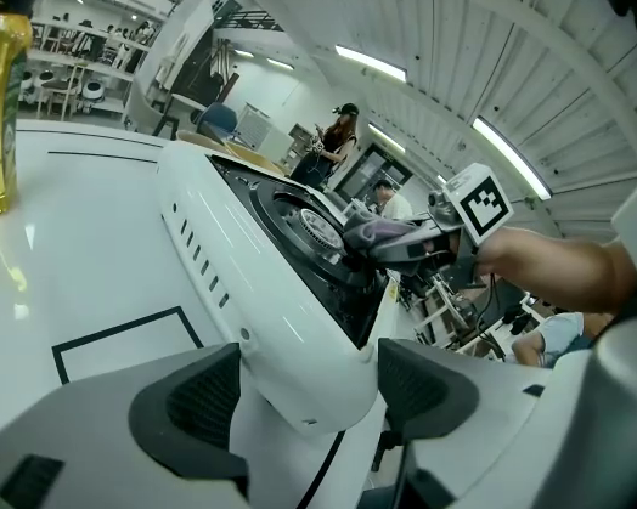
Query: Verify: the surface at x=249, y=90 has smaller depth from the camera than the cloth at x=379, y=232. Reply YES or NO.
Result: NO
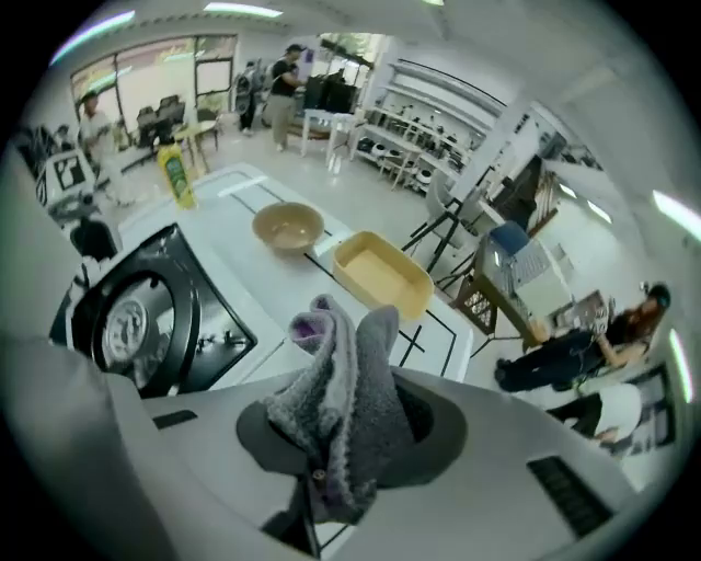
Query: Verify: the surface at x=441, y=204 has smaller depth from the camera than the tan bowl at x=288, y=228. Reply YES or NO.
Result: NO
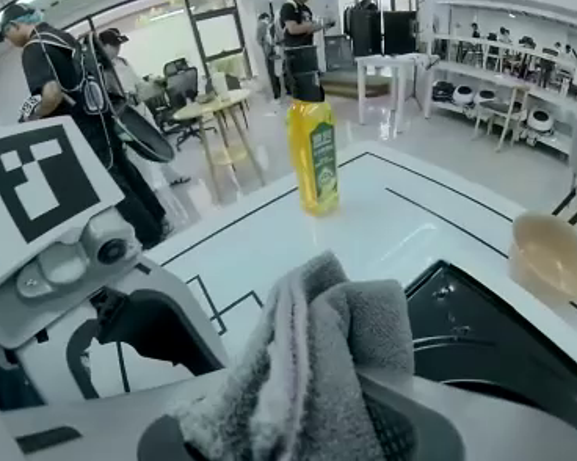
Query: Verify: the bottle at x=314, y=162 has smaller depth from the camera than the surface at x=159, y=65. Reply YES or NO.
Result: YES
